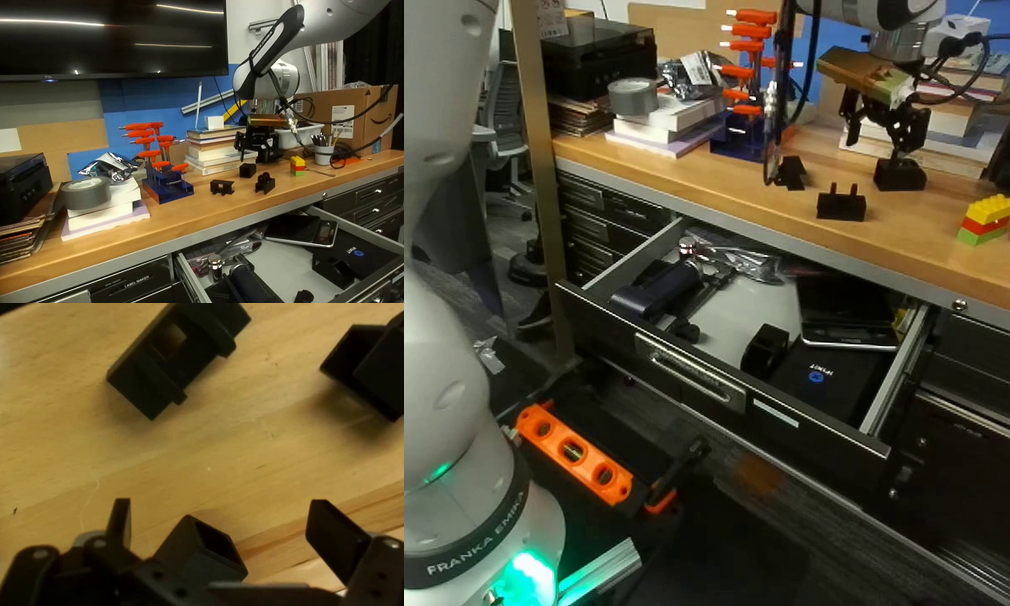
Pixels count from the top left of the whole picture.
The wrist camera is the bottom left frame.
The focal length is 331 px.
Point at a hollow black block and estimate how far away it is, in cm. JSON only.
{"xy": [199, 553], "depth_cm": 21.0}
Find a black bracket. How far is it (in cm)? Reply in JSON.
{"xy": [400, 381], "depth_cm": 18.8}
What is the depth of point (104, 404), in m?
0.210
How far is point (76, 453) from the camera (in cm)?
22.2
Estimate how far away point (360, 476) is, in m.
0.253
